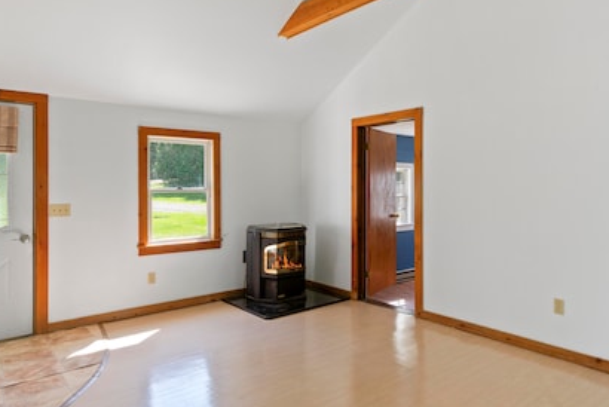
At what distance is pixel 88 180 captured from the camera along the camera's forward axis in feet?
14.1

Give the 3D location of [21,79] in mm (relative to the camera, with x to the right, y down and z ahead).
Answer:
(-2382, -1063, 3748)

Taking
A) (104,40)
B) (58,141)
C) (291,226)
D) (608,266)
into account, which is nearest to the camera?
(608,266)

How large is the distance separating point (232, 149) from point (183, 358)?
8.53 feet

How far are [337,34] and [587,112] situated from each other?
240 centimetres

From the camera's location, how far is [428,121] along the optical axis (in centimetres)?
411

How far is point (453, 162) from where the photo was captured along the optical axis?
3903mm

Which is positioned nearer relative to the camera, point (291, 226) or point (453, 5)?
point (453, 5)

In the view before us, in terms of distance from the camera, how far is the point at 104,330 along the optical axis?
418cm

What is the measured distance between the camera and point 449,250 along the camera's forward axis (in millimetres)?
3977

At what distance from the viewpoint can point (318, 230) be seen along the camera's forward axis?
5594 millimetres

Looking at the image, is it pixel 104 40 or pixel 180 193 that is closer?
pixel 104 40

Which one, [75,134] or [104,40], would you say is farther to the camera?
[75,134]

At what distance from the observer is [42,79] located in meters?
3.80

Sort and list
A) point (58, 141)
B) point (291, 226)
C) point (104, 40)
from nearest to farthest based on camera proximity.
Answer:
1. point (104, 40)
2. point (58, 141)
3. point (291, 226)

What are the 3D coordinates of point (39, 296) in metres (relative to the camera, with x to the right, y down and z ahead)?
(-2.38, 0.83, 4.09)

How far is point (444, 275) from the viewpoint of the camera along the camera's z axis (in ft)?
13.2

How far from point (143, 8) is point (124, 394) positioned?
108 inches

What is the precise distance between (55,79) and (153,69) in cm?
81

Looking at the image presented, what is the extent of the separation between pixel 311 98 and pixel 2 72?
3022 mm

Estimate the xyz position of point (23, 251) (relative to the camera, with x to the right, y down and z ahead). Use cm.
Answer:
(-249, 42, 402)

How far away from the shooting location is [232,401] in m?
2.74

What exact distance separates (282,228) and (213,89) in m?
1.68
